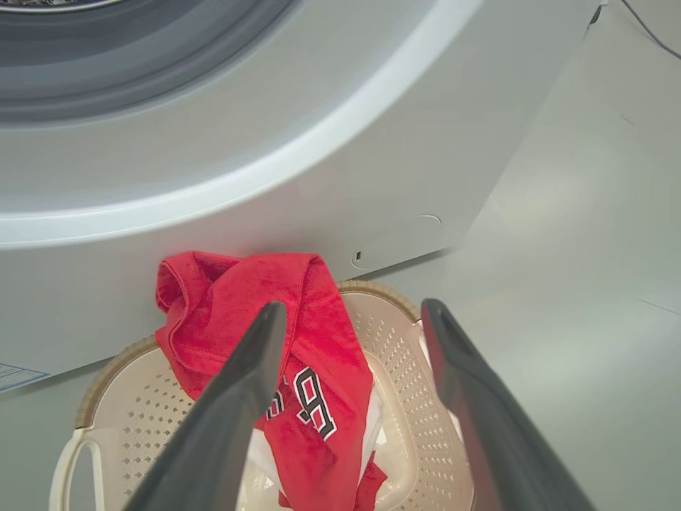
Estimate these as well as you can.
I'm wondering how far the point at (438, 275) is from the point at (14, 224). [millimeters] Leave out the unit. 444
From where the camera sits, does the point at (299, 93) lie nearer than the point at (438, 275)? Yep.
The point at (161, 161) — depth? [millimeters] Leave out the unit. 213
